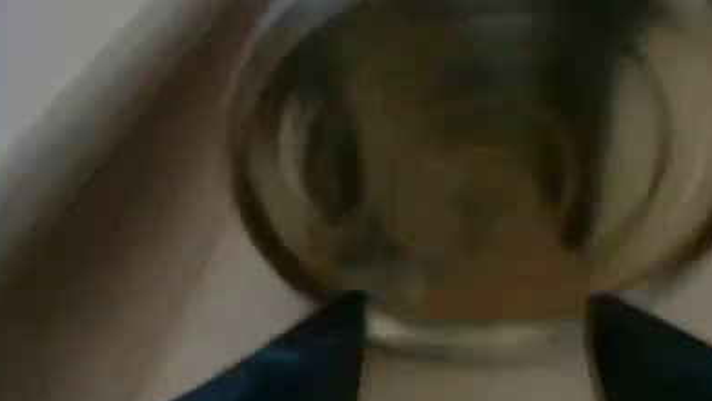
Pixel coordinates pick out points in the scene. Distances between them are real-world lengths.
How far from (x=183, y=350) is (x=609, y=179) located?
9.4 centimetres

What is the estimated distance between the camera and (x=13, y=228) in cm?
14.3

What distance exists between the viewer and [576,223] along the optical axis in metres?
0.119

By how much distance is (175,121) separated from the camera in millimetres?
166

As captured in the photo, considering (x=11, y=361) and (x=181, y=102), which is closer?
(x=11, y=361)

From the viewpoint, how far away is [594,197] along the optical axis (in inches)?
4.66

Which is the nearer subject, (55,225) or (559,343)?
(559,343)

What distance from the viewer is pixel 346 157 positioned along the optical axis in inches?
4.96

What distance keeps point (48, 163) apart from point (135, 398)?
0.071 meters

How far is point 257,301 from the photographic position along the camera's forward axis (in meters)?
0.129

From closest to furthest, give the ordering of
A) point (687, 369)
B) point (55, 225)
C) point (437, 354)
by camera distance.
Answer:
1. point (687, 369)
2. point (437, 354)
3. point (55, 225)

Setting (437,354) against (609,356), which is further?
(437,354)

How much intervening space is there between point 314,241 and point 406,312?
23 millimetres

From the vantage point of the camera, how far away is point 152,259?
5.39 inches

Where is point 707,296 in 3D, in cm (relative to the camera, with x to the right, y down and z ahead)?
(7.9, 2.1, 12.4)

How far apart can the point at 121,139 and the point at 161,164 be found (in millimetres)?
15

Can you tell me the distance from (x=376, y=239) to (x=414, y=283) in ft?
0.040

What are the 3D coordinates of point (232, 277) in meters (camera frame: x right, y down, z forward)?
(-0.027, 0.017, 0.133)

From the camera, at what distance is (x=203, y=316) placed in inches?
5.00

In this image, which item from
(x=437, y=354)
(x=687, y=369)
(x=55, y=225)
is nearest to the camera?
(x=687, y=369)

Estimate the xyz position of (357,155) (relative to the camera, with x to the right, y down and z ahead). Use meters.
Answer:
(0.001, -0.009, 0.126)

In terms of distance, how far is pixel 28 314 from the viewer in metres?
0.129

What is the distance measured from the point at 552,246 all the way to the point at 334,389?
0.060 meters
